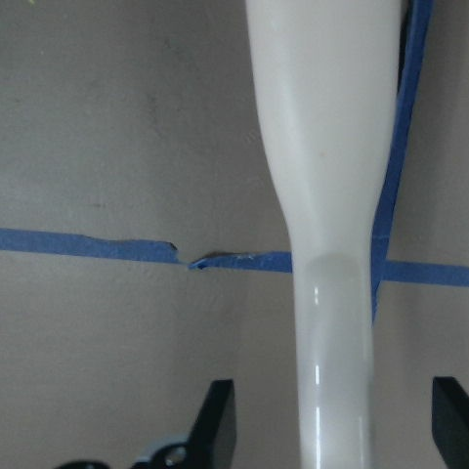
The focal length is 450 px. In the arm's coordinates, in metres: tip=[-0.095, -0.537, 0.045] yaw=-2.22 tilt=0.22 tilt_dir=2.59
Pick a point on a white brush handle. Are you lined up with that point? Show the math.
White brush handle: at (325, 54)
Where the gripper would land: (331, 399)
Offset right in the image ≈ -0.002 m
Offset up in the image ≈ 0.112 m
Image right, in the arm's axes = (cos(yaw), sin(yaw)) = (cos(-2.22), sin(-2.22)) = (-0.605, -0.797)
Image up, in the arm's axes = (-sin(yaw), cos(yaw)) = (0.797, -0.605)
Move = offset right × image right + offset up × image up = -0.002 × (-0.605, -0.797) + 0.112 × (0.797, -0.605) = (0.090, -0.066) m
Goal = tip + move = (-0.095, -0.537) + (0.090, -0.066) = (-0.005, -0.603) m
Distance to move = √(0.090² + (-0.066)²) = 0.112 m
Lined up (within 0.02 m)? 0.112 ≥ 0.02, so no
